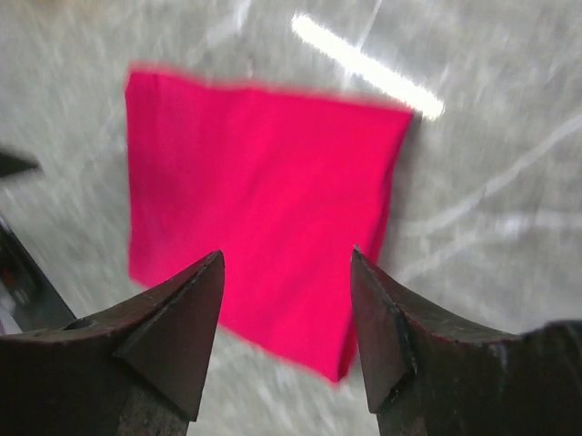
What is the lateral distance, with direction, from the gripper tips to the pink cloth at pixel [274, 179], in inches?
0.5 inches to the left.

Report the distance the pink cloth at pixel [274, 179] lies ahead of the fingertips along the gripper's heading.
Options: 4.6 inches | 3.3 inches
4.6 inches

